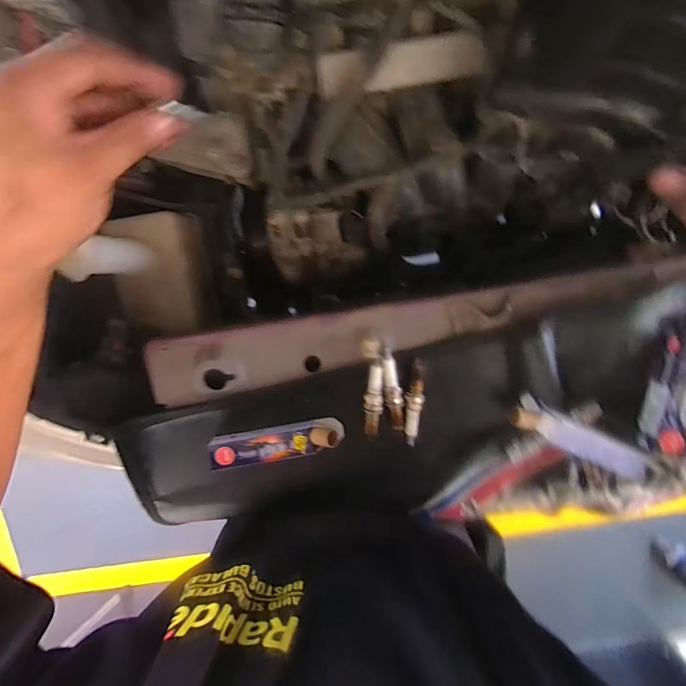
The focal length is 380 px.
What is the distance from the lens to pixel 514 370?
33.2 centimetres

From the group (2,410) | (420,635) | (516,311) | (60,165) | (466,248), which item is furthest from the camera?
(466,248)

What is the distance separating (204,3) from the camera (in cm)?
32.1

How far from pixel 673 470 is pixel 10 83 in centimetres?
54.0

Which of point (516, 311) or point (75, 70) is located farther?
point (516, 311)

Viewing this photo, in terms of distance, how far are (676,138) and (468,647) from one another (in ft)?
1.097

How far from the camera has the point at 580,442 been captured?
31.6 centimetres

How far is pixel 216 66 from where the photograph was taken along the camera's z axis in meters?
0.350

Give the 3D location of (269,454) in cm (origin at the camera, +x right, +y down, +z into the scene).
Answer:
(-6.5, 10.0, 33.7)

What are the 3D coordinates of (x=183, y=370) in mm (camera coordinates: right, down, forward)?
(-143, 25, 339)

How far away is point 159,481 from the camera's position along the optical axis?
1.209 feet

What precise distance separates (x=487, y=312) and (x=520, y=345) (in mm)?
40

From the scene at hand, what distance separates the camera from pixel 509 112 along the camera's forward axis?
0.288 meters

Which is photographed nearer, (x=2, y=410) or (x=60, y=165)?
(x=60, y=165)

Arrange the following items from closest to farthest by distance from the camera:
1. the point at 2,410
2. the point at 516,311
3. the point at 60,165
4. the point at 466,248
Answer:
the point at 60,165 → the point at 2,410 → the point at 516,311 → the point at 466,248

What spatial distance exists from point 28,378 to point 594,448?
44.1cm

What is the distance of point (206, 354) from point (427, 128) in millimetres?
302

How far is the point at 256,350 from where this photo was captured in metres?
0.344

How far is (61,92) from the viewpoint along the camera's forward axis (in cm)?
19.9

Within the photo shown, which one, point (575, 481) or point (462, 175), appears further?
point (462, 175)

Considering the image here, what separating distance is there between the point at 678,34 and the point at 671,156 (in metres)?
0.069

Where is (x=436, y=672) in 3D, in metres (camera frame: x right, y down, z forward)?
(0.051, 0.181, 0.207)

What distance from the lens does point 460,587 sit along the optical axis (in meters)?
0.252
